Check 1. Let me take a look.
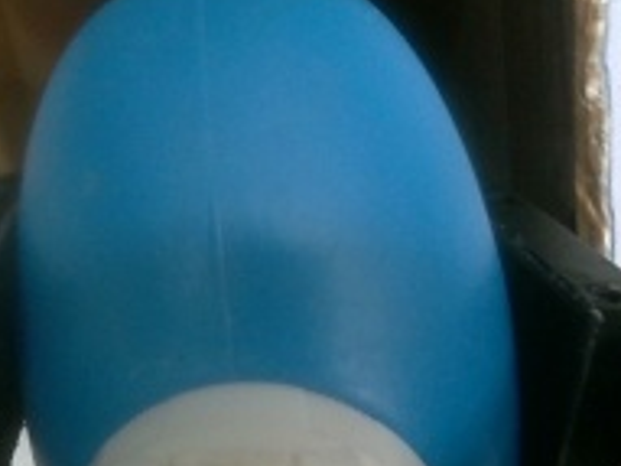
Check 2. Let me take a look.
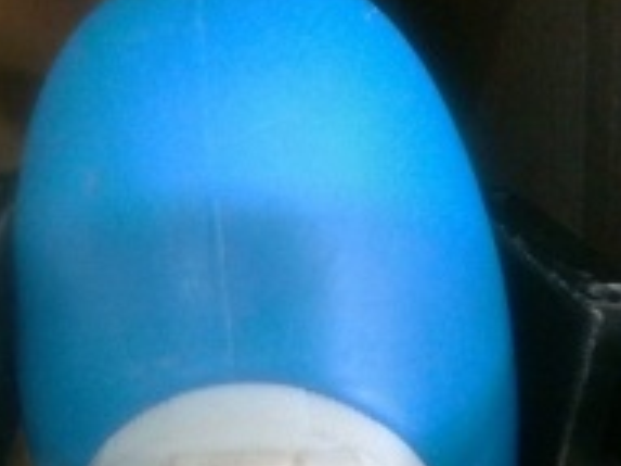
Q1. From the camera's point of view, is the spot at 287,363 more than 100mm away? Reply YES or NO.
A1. NO

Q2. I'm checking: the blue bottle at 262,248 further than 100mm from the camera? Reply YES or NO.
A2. NO

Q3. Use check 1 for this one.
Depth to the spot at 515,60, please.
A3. 131mm, roughly.

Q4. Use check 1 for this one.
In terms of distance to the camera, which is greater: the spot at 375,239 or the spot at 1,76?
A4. The spot at 1,76.

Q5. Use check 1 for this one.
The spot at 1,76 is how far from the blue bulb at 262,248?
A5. Just about 76mm.

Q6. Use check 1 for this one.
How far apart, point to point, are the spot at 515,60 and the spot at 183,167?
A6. Best guess: 78mm.

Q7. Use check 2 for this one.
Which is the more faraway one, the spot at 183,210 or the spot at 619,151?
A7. The spot at 619,151, it's more distant.

